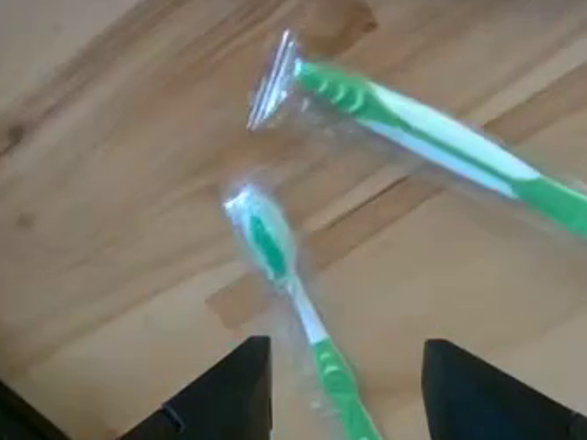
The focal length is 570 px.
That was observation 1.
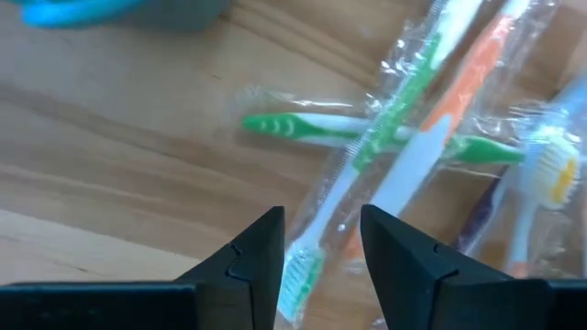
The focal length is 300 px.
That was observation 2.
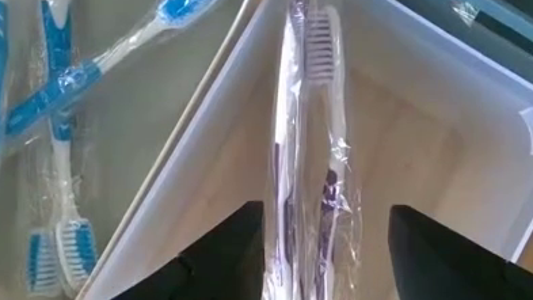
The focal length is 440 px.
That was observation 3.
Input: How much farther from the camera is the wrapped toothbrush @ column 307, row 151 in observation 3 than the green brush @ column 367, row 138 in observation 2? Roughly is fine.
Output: 4 centimetres
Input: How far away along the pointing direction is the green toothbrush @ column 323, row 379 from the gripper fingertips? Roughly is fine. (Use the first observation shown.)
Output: about 9 centimetres
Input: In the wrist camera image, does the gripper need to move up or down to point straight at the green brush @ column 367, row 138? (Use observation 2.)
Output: up
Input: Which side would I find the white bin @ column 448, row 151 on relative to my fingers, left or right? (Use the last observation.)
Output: right
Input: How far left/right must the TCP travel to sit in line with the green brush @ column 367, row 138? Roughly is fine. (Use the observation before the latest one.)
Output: right: 2 centimetres
